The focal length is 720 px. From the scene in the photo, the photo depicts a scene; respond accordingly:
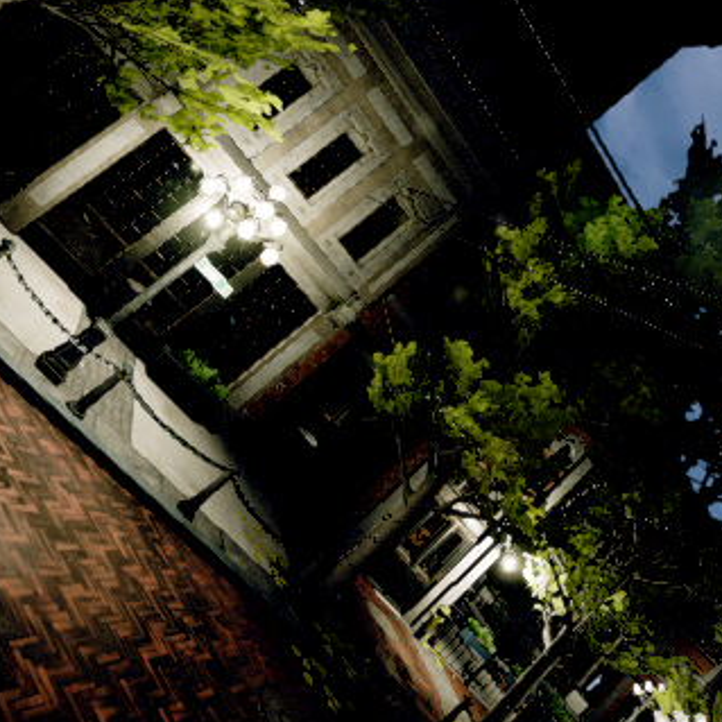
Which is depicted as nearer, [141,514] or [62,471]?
[62,471]

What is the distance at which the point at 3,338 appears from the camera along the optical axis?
9242mm

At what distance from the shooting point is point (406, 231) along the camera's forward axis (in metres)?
14.5

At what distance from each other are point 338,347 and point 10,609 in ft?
30.8

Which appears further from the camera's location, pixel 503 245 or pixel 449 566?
pixel 449 566

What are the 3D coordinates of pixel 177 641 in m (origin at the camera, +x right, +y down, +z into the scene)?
(-1.77, 2.70, 8.26)

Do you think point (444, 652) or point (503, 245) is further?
point (444, 652)

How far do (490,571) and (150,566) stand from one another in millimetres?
15129

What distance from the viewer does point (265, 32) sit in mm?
7722

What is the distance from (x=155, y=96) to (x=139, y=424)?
219 inches

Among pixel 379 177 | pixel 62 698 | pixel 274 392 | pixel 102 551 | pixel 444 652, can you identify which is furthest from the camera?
pixel 444 652

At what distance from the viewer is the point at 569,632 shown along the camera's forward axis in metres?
15.2

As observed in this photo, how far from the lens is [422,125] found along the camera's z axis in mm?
13553

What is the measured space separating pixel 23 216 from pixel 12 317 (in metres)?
3.26

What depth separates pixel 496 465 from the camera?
34.6 ft

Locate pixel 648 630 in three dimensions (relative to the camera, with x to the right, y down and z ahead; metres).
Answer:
(13.61, 12.22, 35.48)

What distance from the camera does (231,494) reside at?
511 inches

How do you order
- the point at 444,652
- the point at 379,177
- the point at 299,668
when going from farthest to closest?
the point at 444,652, the point at 379,177, the point at 299,668

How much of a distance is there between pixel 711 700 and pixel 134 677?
3839cm

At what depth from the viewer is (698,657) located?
38.0m

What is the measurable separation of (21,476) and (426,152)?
30.0ft

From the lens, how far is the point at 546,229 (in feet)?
38.8

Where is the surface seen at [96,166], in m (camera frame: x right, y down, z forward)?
(-4.43, -3.38, 12.45)
